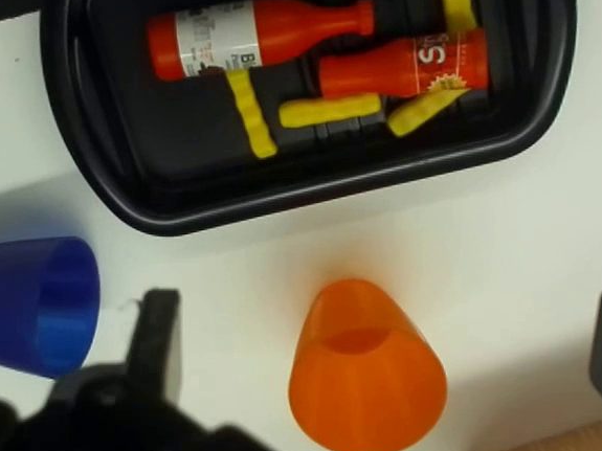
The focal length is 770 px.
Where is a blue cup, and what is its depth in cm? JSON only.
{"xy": [6, 295], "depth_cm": 39.0}
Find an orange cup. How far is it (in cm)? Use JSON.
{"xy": [370, 376], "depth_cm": 39.5}
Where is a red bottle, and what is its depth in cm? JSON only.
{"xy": [220, 39], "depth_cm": 37.5}
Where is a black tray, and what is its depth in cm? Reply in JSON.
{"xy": [151, 130], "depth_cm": 41.5}
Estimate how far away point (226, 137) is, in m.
0.414
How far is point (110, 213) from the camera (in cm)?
43.8
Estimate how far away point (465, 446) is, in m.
0.488
